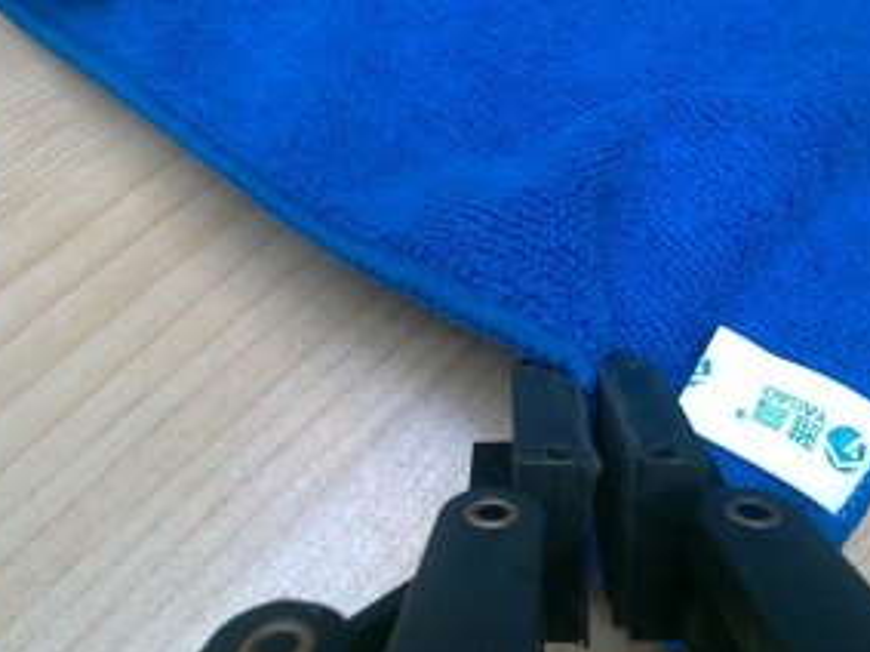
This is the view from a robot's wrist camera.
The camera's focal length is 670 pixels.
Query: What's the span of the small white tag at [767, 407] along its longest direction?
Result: The longest visible dimension of the small white tag at [767, 407] is 2.9 cm.
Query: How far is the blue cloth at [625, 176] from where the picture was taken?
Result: From where the picture was taken, the blue cloth at [625, 176] is about 11.8 cm away.
